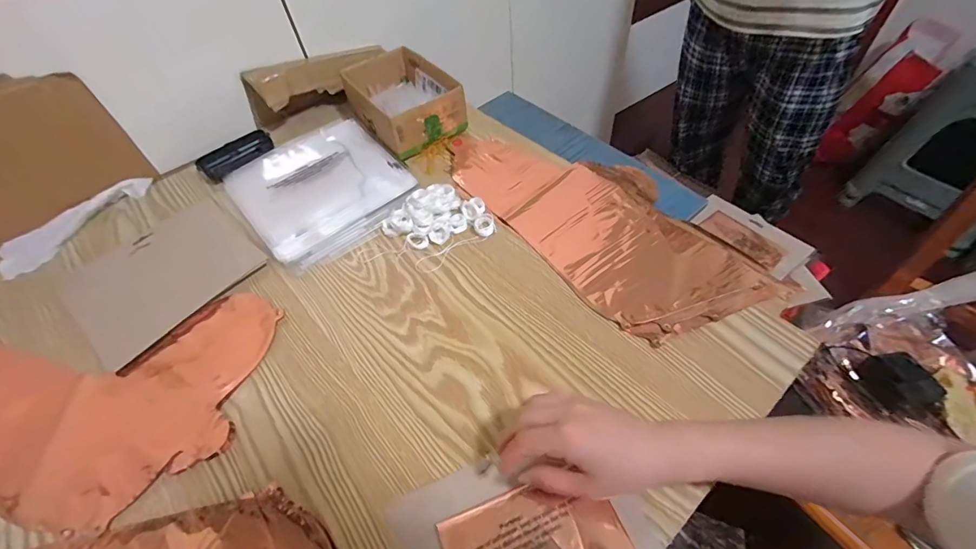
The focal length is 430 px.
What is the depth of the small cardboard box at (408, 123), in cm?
67.7
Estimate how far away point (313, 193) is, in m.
0.585
